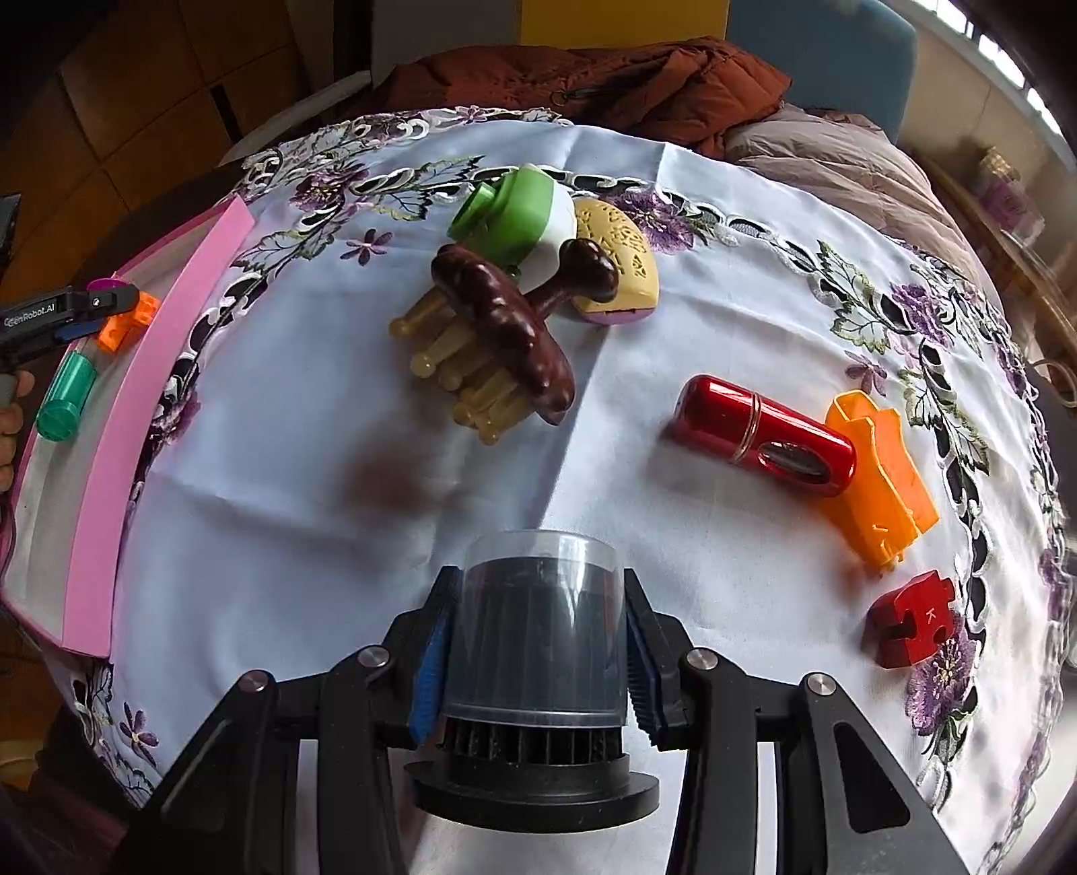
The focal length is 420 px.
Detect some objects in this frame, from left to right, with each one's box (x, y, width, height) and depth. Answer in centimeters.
- red perfume atomizer: [672, 375, 184, 122]; 12.1 cm
- orange plastic part: [822, 390, 117, 177]; 11.0 cm

